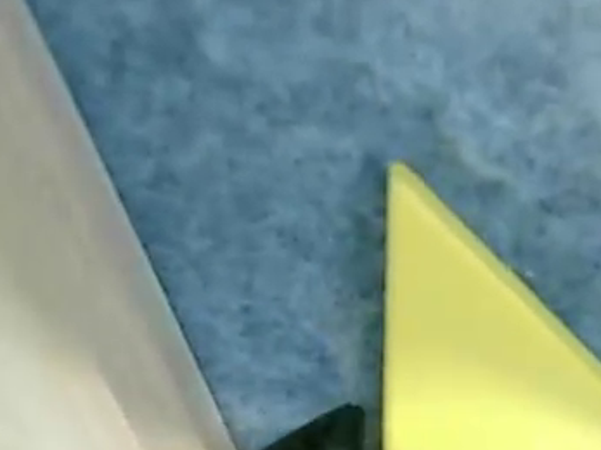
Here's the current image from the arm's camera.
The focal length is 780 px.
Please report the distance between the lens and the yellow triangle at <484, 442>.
10.9 cm
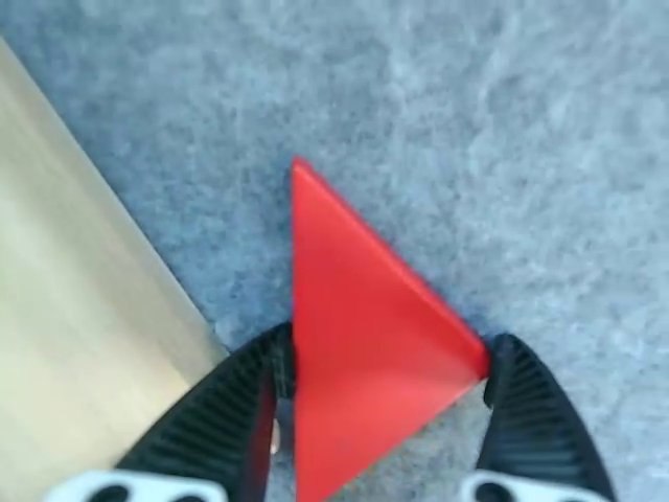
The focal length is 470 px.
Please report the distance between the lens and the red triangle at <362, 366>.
11.2 cm
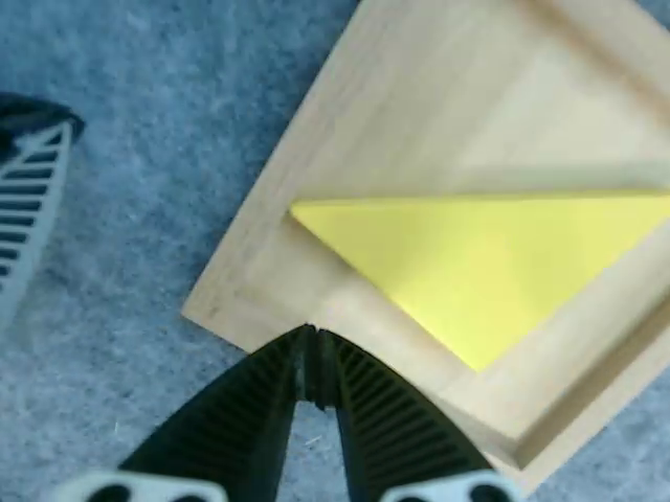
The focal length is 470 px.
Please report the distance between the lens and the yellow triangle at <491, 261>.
12.3 cm
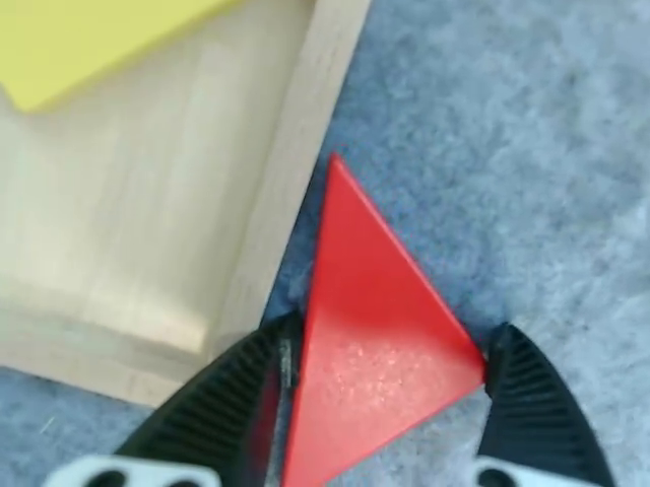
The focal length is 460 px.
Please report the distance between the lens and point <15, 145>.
10.2 cm
